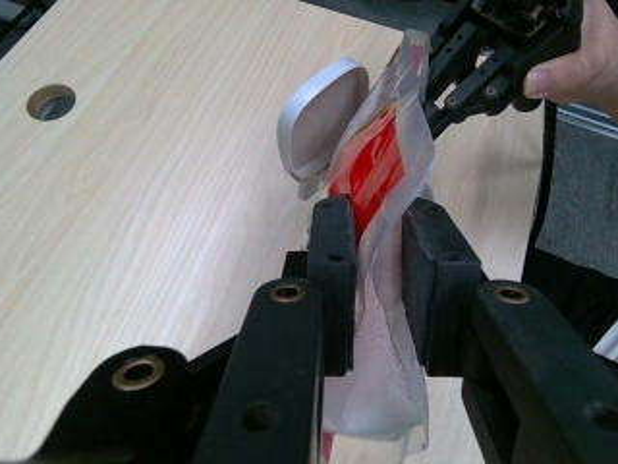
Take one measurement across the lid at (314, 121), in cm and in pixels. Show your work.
Physical span ≈ 7.7 cm
Opposite edges: (288, 171), (347, 58)
Span in pixels = sqrt((347 - 288)^2 + (171 - 58)^2) = 127 px
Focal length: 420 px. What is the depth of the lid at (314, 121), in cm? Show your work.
Depth = focal length * physical span / span in pixels = 420 * 7.7 / 127 = 25.5 cm
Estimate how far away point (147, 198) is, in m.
0.402
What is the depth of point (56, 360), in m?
0.338
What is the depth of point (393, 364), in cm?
10.8
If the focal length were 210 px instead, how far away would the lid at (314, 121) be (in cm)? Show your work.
Depth = focal length * physical span / span in pixels = 210 * 7.7 / 127 = 12.7 cm
